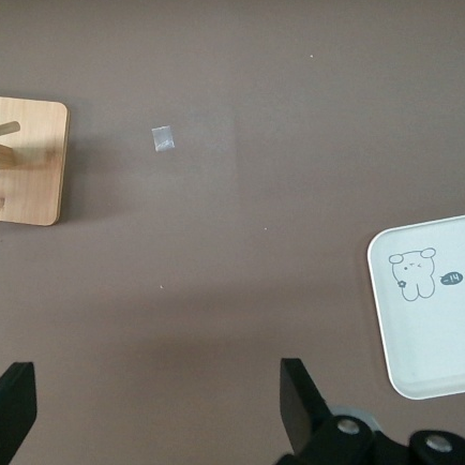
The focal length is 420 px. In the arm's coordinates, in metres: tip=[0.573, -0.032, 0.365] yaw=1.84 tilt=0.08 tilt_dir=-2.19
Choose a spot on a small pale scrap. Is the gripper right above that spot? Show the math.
Small pale scrap: at (163, 138)
Going straight down, the gripper lands at: (193, 252)
Gap right in the image: about -0.038 m
Gap up in the image: about 0.148 m
Image right, in the arm's axes = (cos(yaw), sin(yaw)) = (cos(1.84), sin(1.84)) = (-0.266, 0.964)
Image up, in the arm's axes = (-sin(yaw), cos(yaw)) = (-0.964, -0.266)
Move = gap right * image right + gap up * image up = -0.038 * (-0.266, 0.964) + 0.148 * (-0.964, -0.266) = (-0.133, -0.076) m
Goal = tip + move = (0.573, -0.032) + (-0.133, -0.076) = (0.440, -0.108) m
Length of the move = sqrt((-0.133)^2 + (-0.076)^2) = 0.153 m
Lined up (within 0.02 m)? 0.153 >= 0.02, so no
